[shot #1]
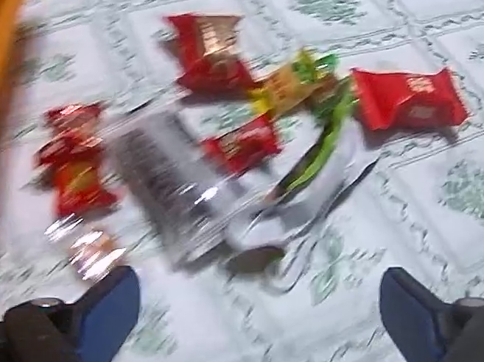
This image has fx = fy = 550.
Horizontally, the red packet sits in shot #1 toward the right.
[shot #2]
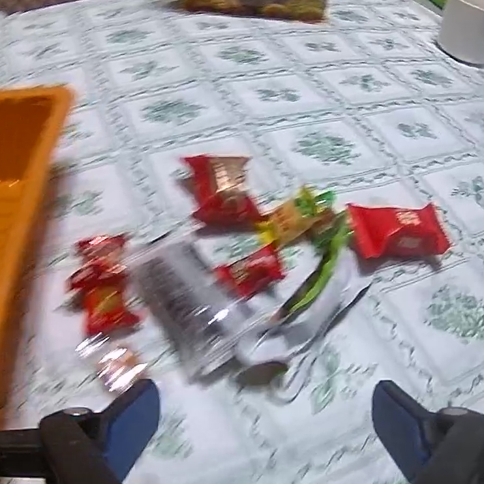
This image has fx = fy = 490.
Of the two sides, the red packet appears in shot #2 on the right.
